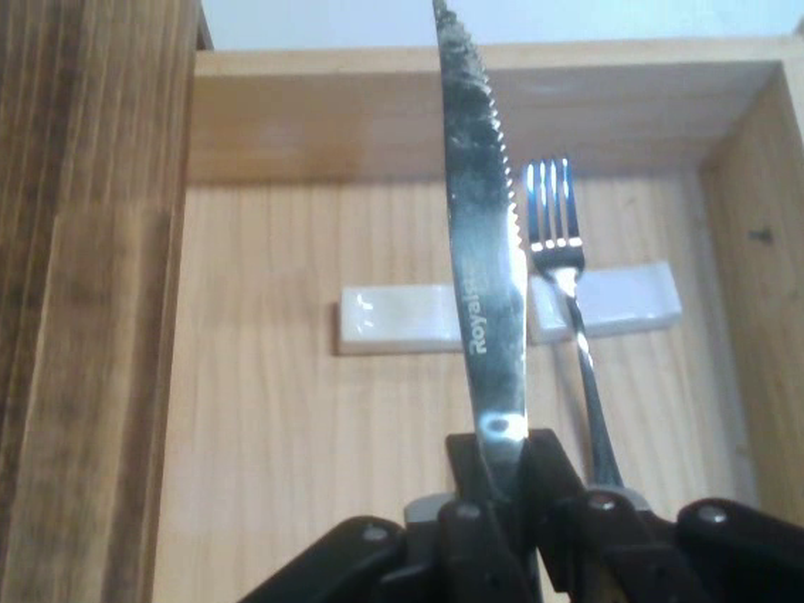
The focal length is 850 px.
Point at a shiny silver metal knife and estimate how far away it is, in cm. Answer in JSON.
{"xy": [487, 256], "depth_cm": 18.0}
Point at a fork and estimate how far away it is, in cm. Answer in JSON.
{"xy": [556, 247], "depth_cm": 44.3}
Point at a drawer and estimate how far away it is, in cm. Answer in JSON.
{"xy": [316, 190], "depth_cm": 49.2}
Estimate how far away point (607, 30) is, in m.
0.551
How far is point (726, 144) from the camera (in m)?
0.461
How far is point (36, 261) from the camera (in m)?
0.352
